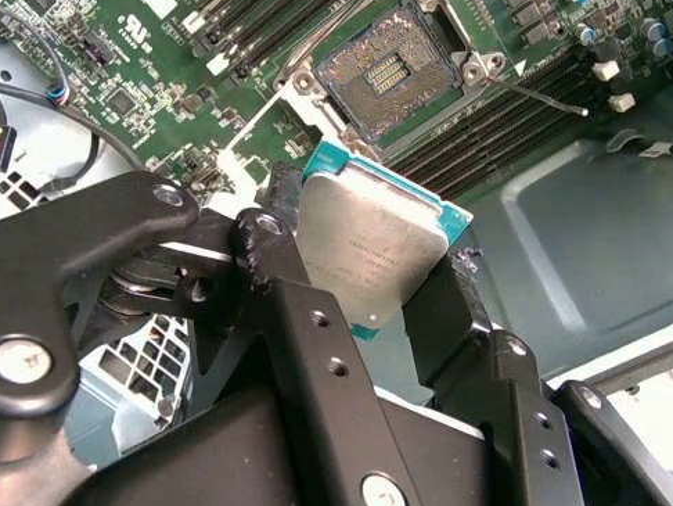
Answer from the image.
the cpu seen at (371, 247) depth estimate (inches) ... 6
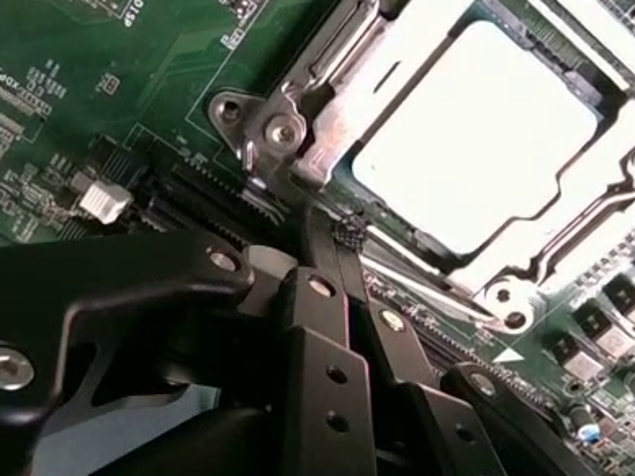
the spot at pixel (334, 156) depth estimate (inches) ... 6
